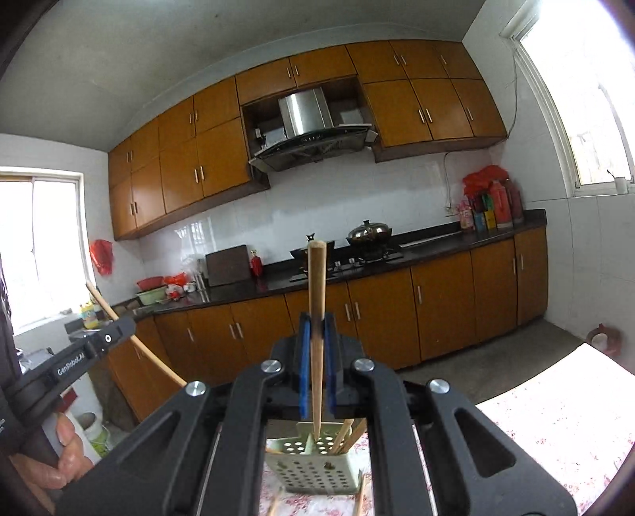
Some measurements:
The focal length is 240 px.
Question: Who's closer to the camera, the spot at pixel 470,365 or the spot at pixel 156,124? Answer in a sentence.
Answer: In this photo, of the spot at pixel 470,365 and the spot at pixel 156,124, the one closer to the camera is the spot at pixel 470,365.

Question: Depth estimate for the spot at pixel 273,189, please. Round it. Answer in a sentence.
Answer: Relative to the camera, the spot at pixel 273,189 sits at a depth of 1.9 m.

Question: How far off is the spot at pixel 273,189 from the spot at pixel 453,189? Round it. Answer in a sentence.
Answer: distance from the spot at pixel 453,189 to the spot at pixel 273,189 is roughly 1.5 m

